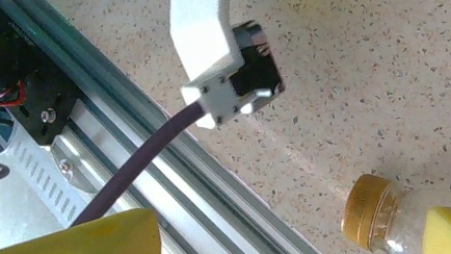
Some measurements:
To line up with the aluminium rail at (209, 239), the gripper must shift left.
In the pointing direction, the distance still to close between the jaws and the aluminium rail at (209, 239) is 15.5 cm.
